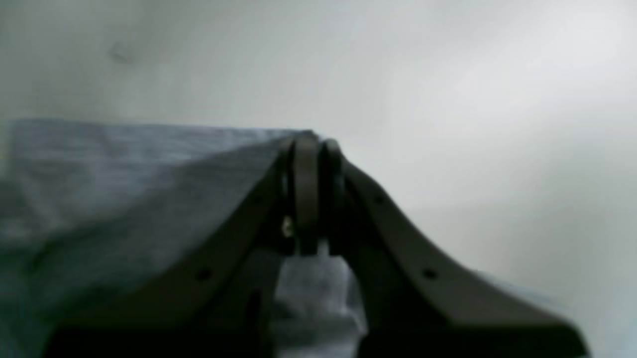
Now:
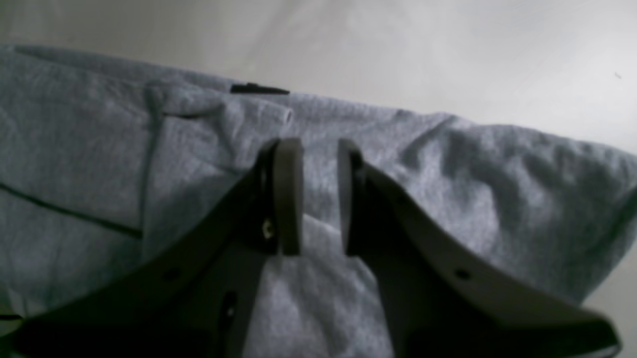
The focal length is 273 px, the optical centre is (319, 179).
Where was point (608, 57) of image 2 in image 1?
[516, 161]
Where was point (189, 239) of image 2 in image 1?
on the gripper
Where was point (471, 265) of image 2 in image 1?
on the gripper
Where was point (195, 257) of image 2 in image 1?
on the gripper
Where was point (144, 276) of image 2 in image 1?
on the gripper
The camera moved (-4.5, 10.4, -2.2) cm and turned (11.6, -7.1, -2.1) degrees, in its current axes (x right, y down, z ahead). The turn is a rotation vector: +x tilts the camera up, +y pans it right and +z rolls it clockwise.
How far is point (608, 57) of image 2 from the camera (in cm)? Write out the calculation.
In image 1: (516, 161)
Lens distortion: too large to triangulate
Estimated depth ≈ 17.0 cm
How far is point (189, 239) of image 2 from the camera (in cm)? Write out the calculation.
In image 1: it moves with the camera, so can't triangulate
Estimated depth ≈ 6.7 cm
